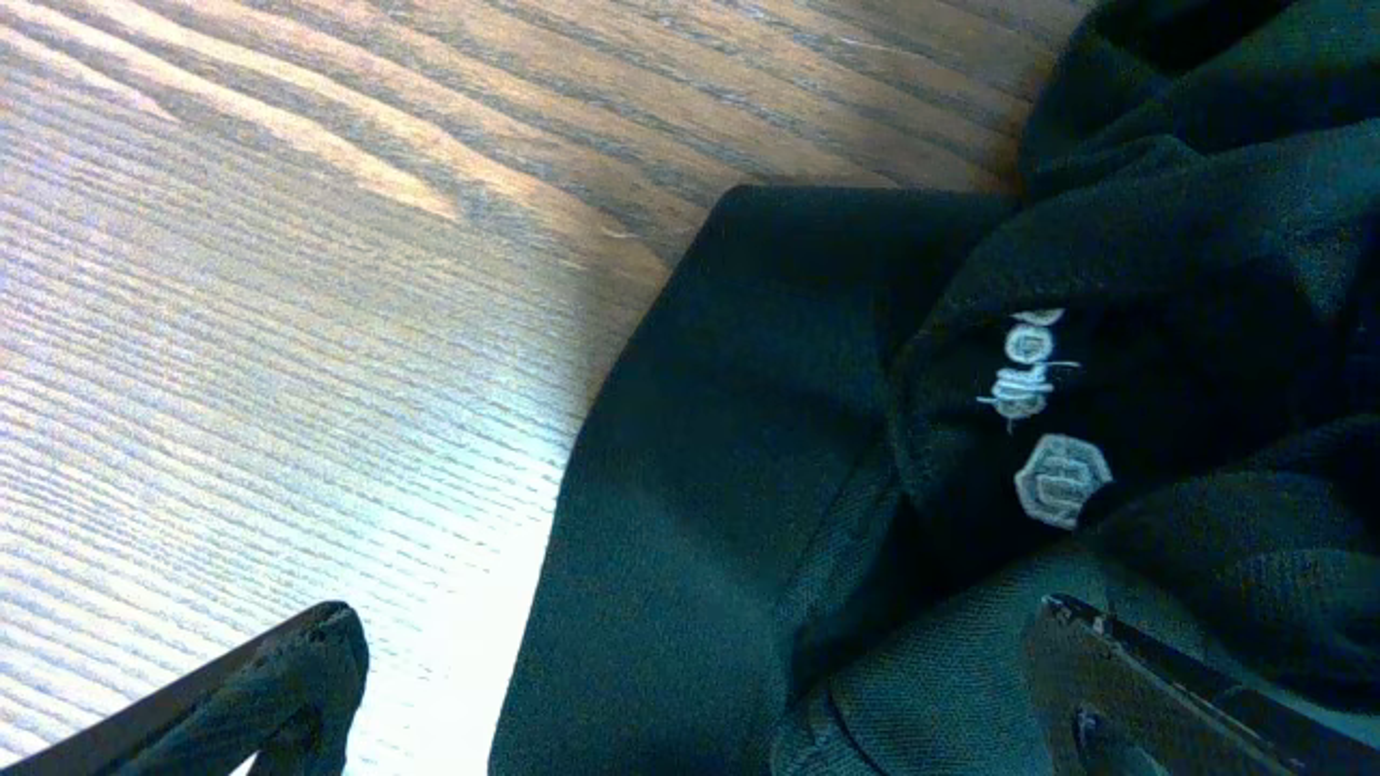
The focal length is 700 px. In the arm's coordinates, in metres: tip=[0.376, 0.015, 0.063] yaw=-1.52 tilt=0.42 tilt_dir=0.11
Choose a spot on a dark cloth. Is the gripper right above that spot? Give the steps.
Dark cloth: at (803, 567)
Spot straight below the gripper: (699, 529)
Error right in the image: about 0.023 m
Error up in the image: about -0.007 m
Image right, in the arm's axes = (cos(yaw), sin(yaw)) = (cos(-1.52), sin(-1.52)) = (0.051, -0.999)
Image up, in the arm's axes = (-sin(yaw), cos(yaw)) = (0.999, 0.051)
Move = error right * image right + error up * image up = 0.023 * (0.051, -0.999) + (-0.007) * (0.999, 0.051) = (-0.006, -0.023) m
Target = tip + move = (0.376, 0.015) + (-0.006, -0.023) = (0.370, -0.008) m
Distance to move = sqrt((-0.006)^2 + (-0.023)^2) = 0.024 m
Lined up (within 0.02 m)? 0.024 >= 0.02, so no
